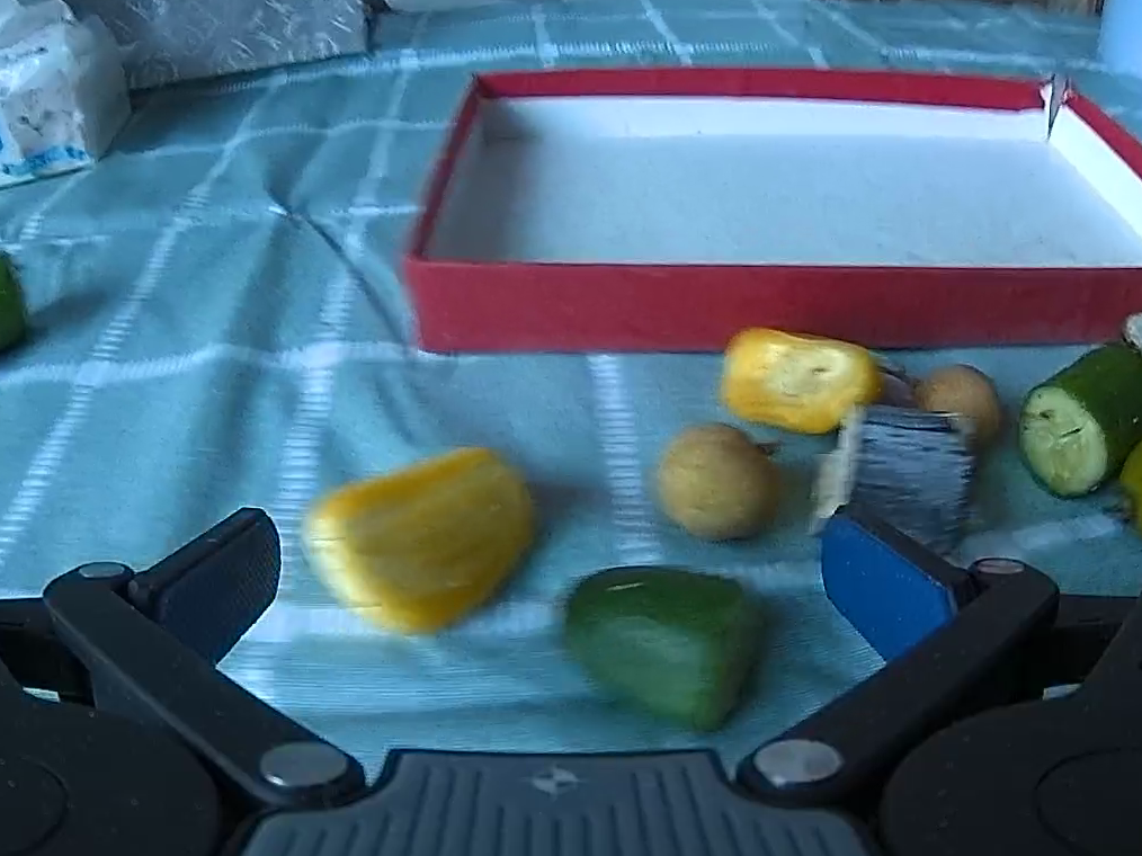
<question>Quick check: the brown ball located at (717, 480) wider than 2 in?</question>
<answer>Nope.</answer>
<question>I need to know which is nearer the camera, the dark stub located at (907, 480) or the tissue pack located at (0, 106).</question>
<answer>In the depth comparison of the dark stub located at (907, 480) and the tissue pack located at (0, 106), the closer one is the dark stub.</answer>
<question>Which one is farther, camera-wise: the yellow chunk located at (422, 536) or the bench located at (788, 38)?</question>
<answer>Between the yellow chunk located at (422, 536) and the bench located at (788, 38), the more distant from the lens is the bench.</answer>
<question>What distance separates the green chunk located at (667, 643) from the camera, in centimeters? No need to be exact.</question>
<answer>From where the picture was taken, the green chunk located at (667, 643) is about 15 cm away.</answer>
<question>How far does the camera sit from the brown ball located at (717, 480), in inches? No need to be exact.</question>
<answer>The brown ball located at (717, 480) has a depth from the camera of 7 in.</answer>
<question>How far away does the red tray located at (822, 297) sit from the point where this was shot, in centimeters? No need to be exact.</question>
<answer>Relative to the camera, the red tray located at (822, 297) sits at a depth of 25 cm.</answer>
